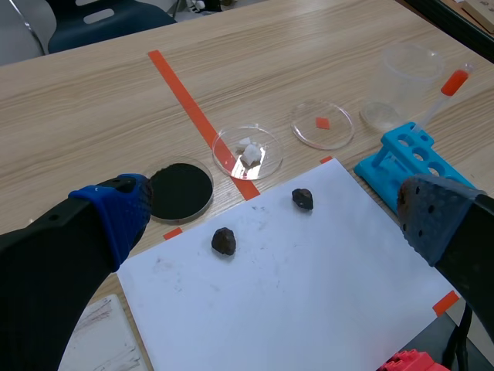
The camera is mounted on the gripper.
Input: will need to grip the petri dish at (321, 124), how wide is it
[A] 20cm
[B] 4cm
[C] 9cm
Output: [C]
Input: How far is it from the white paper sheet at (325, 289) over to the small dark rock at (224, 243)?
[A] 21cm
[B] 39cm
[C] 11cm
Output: [C]
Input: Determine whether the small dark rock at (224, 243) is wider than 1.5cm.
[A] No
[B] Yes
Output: [B]
